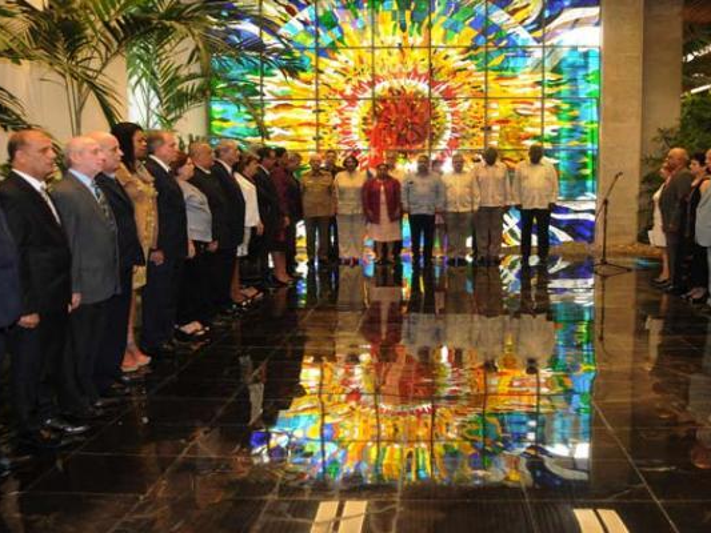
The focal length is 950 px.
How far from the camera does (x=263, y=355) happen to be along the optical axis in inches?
280

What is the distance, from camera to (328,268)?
13.4 m

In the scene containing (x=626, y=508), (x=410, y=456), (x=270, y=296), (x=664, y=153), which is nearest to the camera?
(x=626, y=508)

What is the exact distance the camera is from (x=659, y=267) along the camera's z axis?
13.3 meters

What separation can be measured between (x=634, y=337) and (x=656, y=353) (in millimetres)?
683

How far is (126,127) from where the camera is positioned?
635cm

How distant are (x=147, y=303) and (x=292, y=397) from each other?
1.66 meters

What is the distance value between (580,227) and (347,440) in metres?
12.8

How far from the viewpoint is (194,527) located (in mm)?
3717

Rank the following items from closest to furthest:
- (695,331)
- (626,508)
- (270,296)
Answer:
(626,508), (695,331), (270,296)

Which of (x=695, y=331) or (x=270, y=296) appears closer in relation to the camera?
(x=695, y=331)

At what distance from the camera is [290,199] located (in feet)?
41.2

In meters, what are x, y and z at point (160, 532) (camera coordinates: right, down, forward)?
(-0.74, 1.01, 3.67)

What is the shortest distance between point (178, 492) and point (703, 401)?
123 inches

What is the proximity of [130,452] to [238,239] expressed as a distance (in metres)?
4.42

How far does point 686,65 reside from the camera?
59.3ft

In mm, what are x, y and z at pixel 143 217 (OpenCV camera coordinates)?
(-1372, -316, 6271)

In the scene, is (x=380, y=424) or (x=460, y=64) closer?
(x=380, y=424)

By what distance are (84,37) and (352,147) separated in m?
10.8

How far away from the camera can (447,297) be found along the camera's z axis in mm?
10165

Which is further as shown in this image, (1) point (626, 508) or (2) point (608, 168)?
(2) point (608, 168)

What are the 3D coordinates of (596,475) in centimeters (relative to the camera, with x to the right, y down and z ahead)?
(108, 93, 421)

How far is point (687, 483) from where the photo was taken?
13.4 ft
